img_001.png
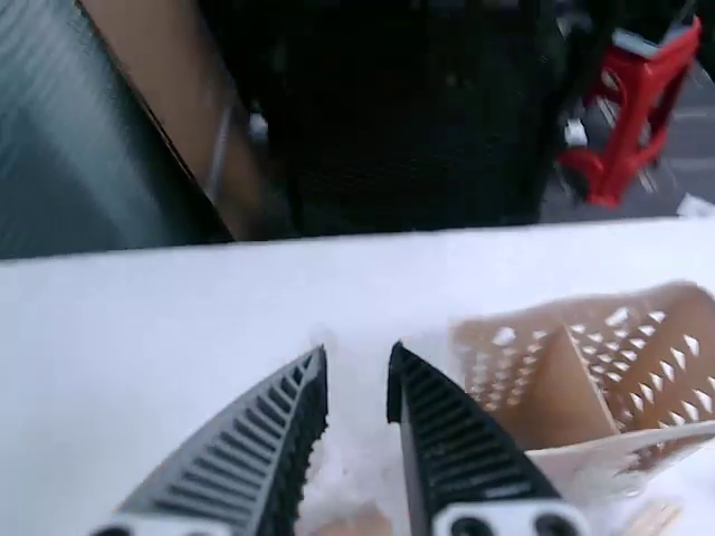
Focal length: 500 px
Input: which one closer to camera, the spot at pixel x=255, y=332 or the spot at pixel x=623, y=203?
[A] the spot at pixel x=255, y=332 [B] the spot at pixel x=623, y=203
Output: A
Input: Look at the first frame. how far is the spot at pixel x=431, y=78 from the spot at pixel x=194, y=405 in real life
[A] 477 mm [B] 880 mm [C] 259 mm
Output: A
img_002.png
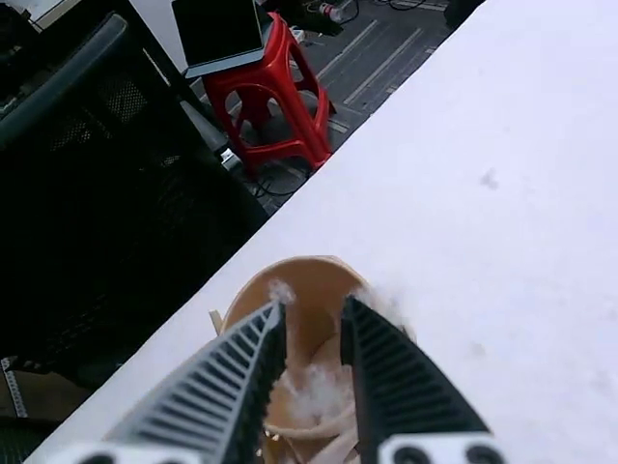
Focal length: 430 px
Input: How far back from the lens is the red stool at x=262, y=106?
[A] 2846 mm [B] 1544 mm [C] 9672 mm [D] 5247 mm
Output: B
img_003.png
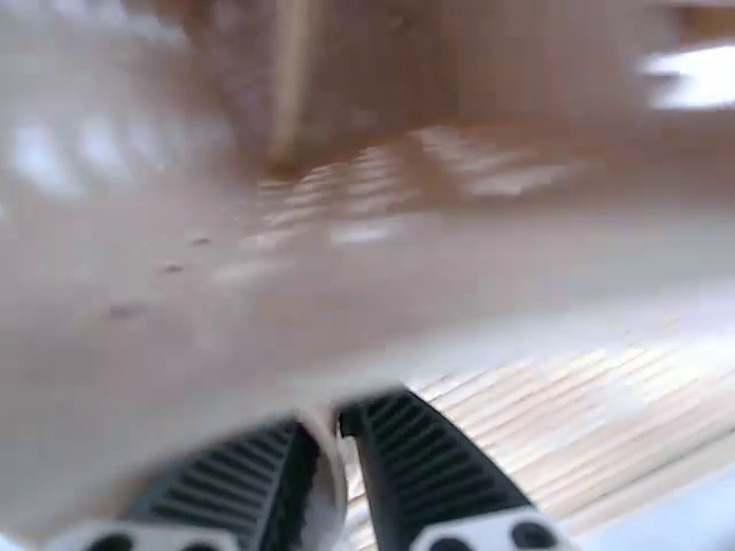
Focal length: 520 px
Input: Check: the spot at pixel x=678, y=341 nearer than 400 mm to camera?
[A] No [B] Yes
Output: B
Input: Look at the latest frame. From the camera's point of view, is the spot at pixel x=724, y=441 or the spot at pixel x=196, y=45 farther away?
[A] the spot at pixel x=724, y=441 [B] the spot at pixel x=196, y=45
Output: A
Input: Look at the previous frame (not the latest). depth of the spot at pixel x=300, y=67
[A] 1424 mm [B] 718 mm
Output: A
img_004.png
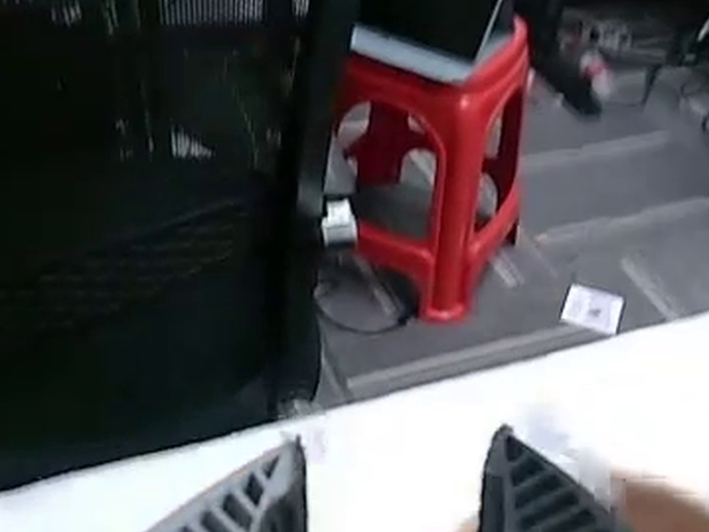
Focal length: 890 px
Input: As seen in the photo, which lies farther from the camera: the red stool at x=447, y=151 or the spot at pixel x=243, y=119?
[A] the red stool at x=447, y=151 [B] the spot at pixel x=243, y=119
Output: A
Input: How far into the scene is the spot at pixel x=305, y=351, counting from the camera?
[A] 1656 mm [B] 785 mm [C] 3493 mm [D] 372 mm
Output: B
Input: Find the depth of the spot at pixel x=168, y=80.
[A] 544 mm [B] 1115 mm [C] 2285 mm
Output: A
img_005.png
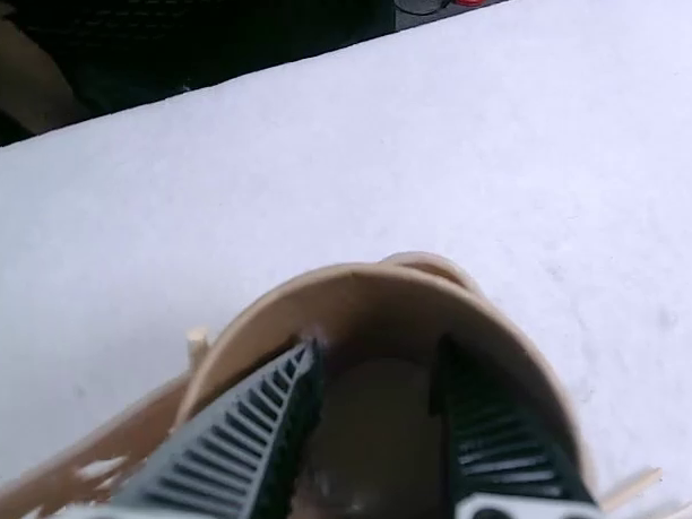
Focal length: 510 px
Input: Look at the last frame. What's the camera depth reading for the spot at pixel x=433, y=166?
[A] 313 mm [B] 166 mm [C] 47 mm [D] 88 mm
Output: A
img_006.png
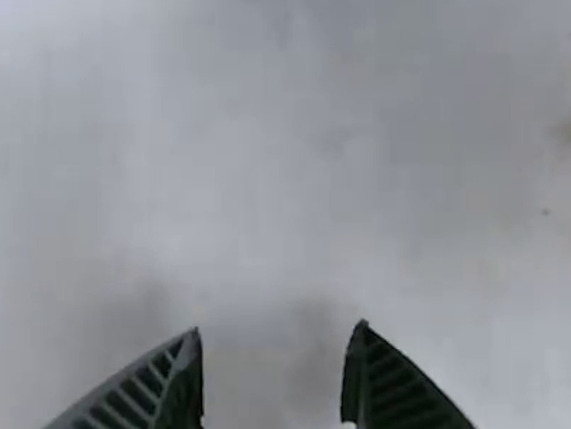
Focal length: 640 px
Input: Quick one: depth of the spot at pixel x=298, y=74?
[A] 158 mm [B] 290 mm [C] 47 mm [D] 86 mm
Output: A
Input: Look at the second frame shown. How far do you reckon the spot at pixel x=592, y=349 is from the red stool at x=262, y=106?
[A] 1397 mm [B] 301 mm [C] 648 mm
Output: A
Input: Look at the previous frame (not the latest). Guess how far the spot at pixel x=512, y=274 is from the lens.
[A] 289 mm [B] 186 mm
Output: A
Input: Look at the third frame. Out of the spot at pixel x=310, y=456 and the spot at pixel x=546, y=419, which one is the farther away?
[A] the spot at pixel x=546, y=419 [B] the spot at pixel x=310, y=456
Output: A
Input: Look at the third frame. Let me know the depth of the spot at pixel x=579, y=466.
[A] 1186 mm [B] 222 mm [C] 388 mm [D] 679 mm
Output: B
